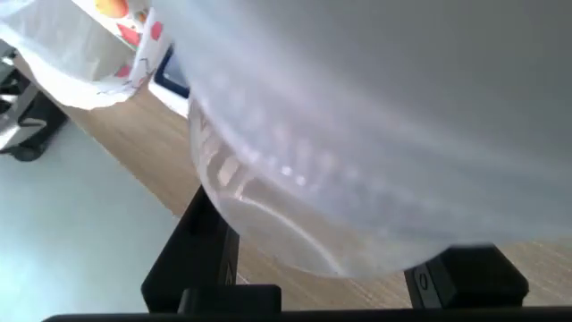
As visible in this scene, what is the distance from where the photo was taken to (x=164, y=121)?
0.446 meters

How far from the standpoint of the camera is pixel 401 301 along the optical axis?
0.251m

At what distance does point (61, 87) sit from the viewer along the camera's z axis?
1.516 ft

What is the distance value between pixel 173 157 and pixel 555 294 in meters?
0.421

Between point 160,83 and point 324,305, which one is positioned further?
point 160,83

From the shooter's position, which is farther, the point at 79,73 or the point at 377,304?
the point at 79,73

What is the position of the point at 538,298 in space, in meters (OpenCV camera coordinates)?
(0.194, 0.106, 0.221)

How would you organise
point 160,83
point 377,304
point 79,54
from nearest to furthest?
point 377,304, point 160,83, point 79,54

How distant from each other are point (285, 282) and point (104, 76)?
0.431 meters

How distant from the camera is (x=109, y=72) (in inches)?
19.66

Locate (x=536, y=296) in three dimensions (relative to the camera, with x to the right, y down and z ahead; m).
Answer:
(0.194, 0.105, 0.223)

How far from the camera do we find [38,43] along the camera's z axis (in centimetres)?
44.5

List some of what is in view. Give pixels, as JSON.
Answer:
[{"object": "bottle", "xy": [375, 134]}]

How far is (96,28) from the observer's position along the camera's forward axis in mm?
524

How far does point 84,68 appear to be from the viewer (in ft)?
1.508

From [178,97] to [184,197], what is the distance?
0.128 m

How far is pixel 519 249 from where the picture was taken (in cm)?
23.4

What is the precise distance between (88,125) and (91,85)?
12.1 centimetres
